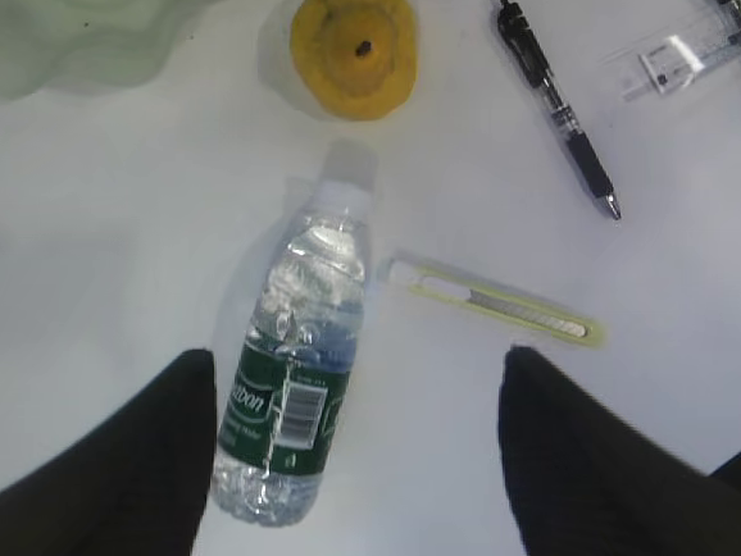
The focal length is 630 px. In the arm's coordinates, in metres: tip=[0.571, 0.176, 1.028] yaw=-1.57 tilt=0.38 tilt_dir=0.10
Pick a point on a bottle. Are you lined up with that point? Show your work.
Bottle: pixel (294, 376)
Going straight down, the gripper lands at: (367, 288)
Error right in the image ≈ -0.036 m
Error up in the image ≈ -0.042 m
Image right, in the arm's axes = (cos(yaw), sin(yaw)) = (cos(-1.57), sin(-1.57)) = (0.001, -1.000)
Image up, in the arm's axes = (-sin(yaw), cos(yaw)) = (1.000, 0.001)
Move = error right × image right + error up × image up = -0.036 × (0.001, -1.000) + (-0.042) × (1.000, 0.001) = (-0.042, 0.036) m
New position = tip + move = (0.571, 0.176) + (-0.042, 0.036) = (0.529, 0.212) m
Distance to move = √((-0.042)² + 0.036²) = 0.055 m
Lined up (within 0.02 m)? 0.055 ≥ 0.02, so no
